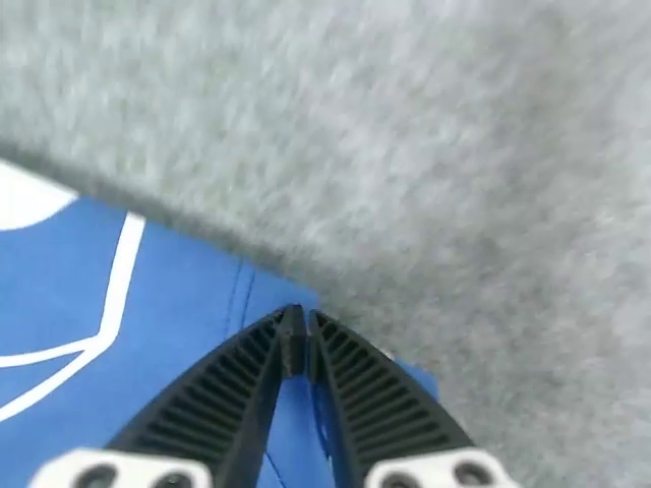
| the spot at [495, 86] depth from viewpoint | 15.3 centimeters |
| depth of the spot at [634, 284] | 17.2 centimeters |
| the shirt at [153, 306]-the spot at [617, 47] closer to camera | the shirt at [153, 306] |
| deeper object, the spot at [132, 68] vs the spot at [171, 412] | the spot at [132, 68] |
